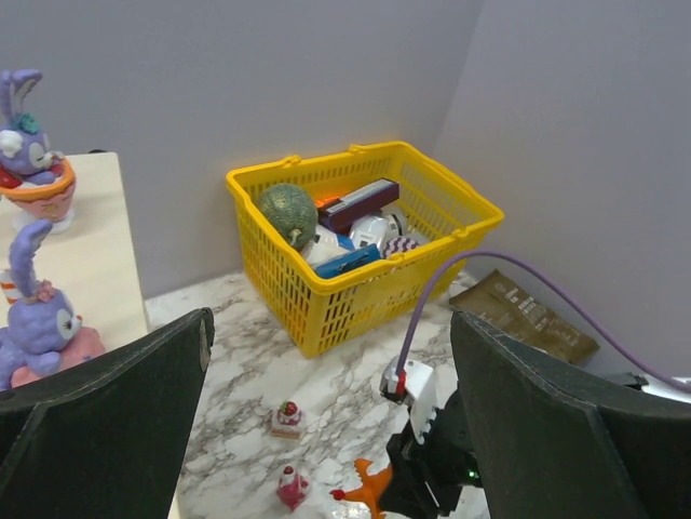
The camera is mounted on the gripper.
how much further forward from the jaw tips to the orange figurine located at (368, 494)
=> 3.1 centimeters
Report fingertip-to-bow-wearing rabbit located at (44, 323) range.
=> 14.2 centimeters
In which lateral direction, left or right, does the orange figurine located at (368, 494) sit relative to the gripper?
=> right
